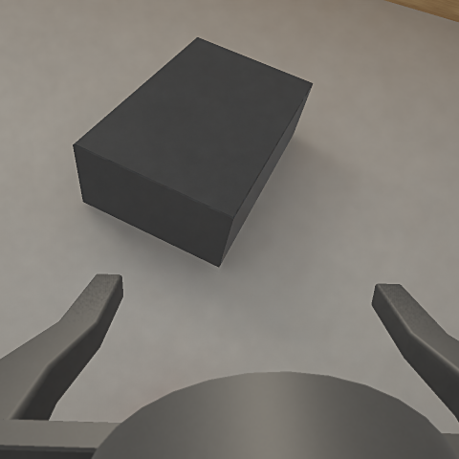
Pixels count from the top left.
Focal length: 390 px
The TCP reaches the box located at [192, 147] after a tool-frame translation of 2.9 centimeters left, 2.4 centimeters up and 13.4 centimeters forward.
Before approaching the point at [272, 351], the arm must first move 2.0 centimeters right and 8.6 centimeters down.
Distance from the claw tips to the point at [155, 234] is estimated at 14.4 centimeters.
My fingers reach the point at [395, 362] once I move 9.8 centimeters right, 9.8 centimeters down and 7.8 centimeters forward.
Along the gripper's pointing direction, the point at [272, 351] lies ahead of the fingertips by 7.3 centimeters.
